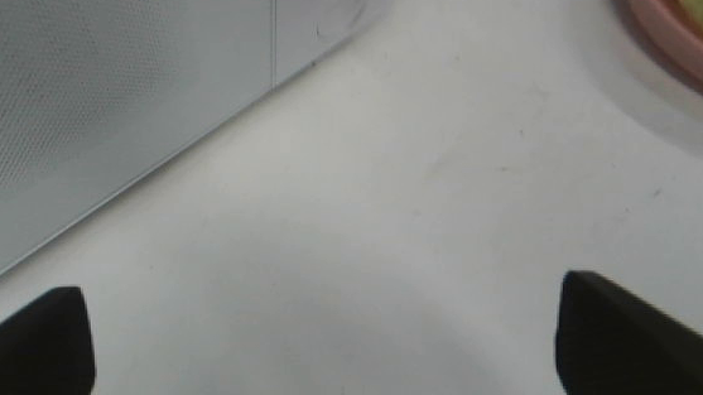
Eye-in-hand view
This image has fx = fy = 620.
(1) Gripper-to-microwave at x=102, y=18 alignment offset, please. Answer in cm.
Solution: left: 6.9 cm / up: 4.2 cm
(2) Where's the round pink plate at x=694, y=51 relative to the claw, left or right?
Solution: right
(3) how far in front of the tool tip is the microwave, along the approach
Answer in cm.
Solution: ~10.7 cm
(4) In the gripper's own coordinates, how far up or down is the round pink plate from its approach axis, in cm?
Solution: up: 0.3 cm
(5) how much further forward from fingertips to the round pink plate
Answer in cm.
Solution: ~24.0 cm
